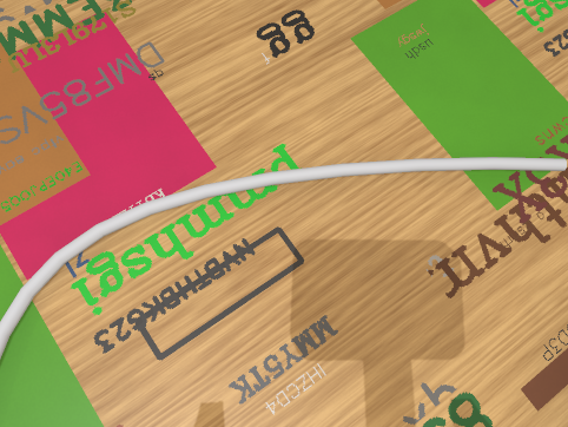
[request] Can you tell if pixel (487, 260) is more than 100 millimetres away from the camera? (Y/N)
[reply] Y
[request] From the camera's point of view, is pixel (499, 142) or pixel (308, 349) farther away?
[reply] Pixel (499, 142)
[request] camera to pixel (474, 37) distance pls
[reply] 246 millimetres
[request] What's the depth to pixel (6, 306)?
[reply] 200 millimetres
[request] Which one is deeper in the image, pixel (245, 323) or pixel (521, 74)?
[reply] Pixel (521, 74)
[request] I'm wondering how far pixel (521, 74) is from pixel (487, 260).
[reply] 91 millimetres
